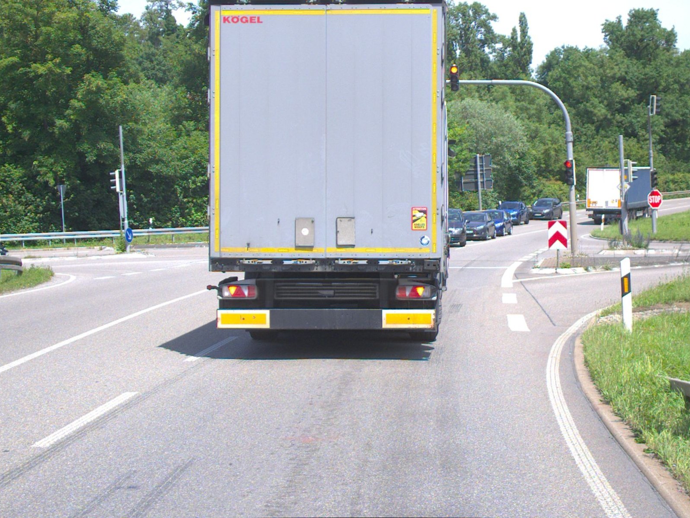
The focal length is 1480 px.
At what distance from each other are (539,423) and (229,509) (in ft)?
12.9

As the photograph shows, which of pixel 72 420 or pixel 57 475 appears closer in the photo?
pixel 57 475

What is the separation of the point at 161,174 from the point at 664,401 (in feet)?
226

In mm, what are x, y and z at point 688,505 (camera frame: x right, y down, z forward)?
(1831, 1304, 7869)

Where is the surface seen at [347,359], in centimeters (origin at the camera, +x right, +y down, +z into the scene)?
(3, 111, 1643)

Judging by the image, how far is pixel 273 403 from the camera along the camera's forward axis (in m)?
12.7

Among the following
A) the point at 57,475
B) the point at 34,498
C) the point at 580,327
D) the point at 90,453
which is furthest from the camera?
the point at 580,327

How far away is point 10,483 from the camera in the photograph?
891cm

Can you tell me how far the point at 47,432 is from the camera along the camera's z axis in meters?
10.9

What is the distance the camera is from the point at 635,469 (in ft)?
30.5

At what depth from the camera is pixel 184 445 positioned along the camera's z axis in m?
10.4

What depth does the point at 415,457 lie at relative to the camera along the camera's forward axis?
385 inches

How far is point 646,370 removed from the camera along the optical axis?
42.3 feet

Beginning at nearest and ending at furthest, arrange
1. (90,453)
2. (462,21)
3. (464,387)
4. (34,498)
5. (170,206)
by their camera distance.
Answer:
(34,498) < (90,453) < (464,387) < (462,21) < (170,206)

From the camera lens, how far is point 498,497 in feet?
27.2

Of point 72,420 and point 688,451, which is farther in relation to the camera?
point 72,420

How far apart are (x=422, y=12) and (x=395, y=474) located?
761 cm

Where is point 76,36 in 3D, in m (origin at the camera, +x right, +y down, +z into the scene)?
(-13.33, -10.95, 73.35)

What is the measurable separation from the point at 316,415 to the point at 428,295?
4274 millimetres

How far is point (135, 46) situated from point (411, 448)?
229ft

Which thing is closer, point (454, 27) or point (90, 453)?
point (90, 453)

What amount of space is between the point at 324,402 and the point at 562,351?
18.7ft

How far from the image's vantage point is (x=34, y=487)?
28.4ft
